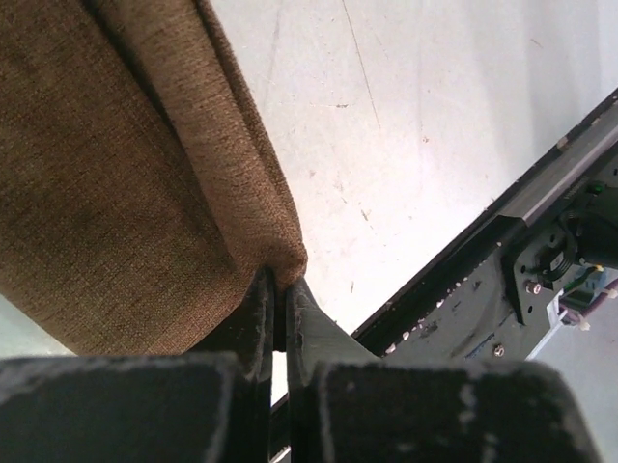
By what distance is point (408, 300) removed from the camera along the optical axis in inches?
10.57

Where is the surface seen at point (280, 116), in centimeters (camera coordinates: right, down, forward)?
(-1.3, -5.1, 18.3)

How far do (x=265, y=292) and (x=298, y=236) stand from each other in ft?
0.10

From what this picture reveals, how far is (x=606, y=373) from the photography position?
46.9 cm

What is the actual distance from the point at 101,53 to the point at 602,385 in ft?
1.83

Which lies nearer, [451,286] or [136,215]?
[136,215]

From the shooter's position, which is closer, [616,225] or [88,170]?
[88,170]

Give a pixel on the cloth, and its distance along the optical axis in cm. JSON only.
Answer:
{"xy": [70, 164], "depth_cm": 13.5}

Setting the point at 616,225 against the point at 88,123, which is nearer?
the point at 88,123

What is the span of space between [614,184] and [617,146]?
0.03 metres

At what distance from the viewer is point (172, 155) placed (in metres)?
0.15

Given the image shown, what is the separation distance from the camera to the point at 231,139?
0.13 metres

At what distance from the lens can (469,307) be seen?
0.957ft

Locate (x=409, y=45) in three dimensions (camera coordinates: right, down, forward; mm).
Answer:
(52, -97, 218)

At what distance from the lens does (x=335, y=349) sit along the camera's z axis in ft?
0.27

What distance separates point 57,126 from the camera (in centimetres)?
13.1

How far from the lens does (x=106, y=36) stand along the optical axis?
135 mm
